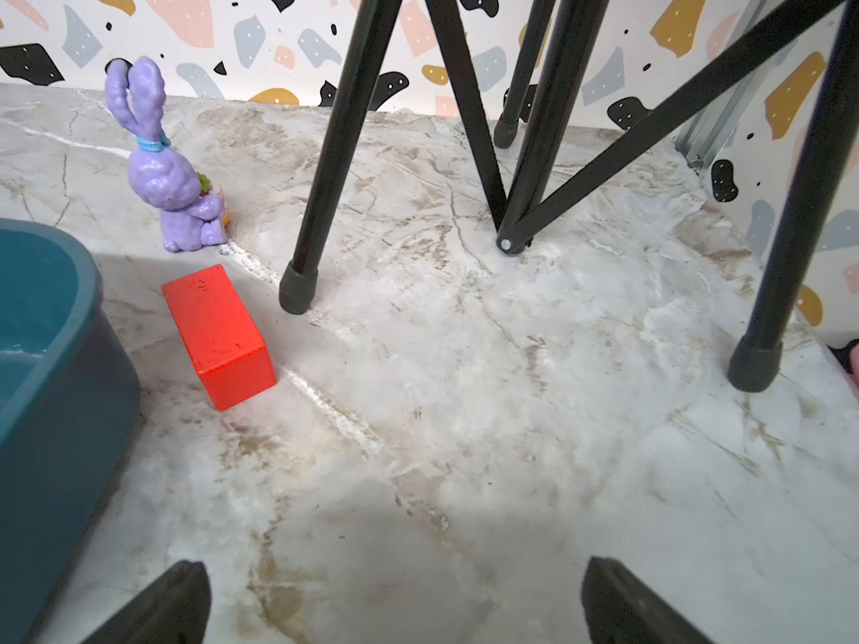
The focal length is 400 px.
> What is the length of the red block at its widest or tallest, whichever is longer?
6.1 cm
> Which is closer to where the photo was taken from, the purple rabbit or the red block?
The red block
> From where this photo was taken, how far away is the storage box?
10.7 cm
